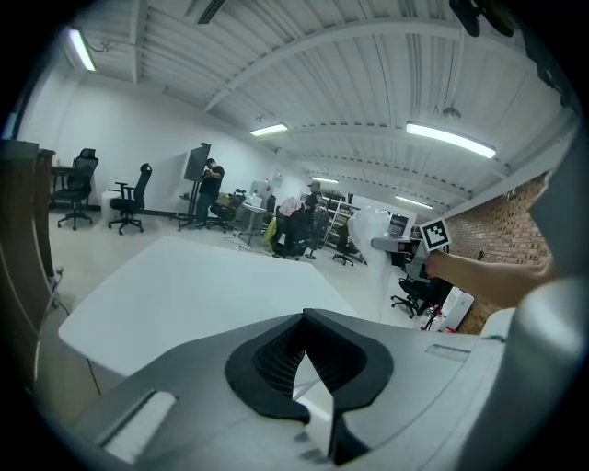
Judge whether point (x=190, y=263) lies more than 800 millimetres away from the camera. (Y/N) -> N
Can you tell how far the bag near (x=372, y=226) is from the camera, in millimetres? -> 372 millimetres
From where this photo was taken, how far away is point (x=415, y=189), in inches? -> 127 inches
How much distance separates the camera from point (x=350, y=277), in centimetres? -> 293 centimetres
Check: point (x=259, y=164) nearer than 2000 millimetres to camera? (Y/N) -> N
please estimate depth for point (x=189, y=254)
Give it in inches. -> 19 inches
